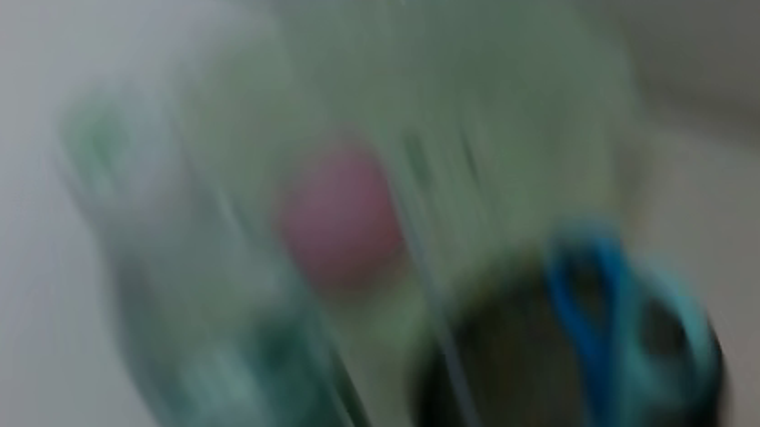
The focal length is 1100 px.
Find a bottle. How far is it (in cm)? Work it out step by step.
Location: (228, 349)
Endpoints: (128, 367), (291, 269)
Apparent size = √((291 − 128)² + (367 − 269)²) = 190 px
Actual size ≈ 5.4 cm
Depth = focal length × actual size ÷ apparent size = 1100 × 5.4 ÷ 190 = 31.3 cm
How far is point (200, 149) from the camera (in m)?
0.475
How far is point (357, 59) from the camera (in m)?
0.505
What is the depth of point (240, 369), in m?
0.310
